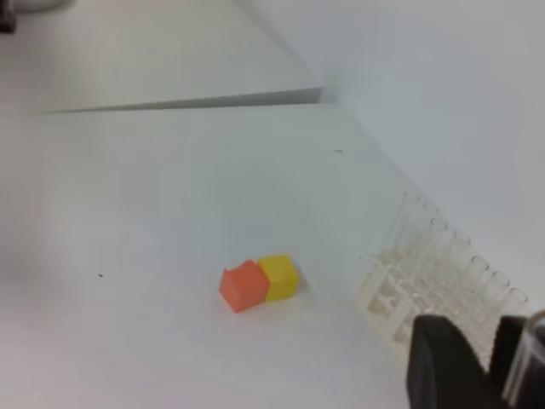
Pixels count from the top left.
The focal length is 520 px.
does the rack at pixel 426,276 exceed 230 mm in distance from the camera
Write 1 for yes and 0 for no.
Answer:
1
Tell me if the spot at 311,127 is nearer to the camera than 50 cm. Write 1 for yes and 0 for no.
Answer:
0
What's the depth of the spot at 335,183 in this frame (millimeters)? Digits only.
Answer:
792
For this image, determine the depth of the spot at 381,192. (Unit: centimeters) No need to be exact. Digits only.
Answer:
80
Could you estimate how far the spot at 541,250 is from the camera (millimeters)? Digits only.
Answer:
638
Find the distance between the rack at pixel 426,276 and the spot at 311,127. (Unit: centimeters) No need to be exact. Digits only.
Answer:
43
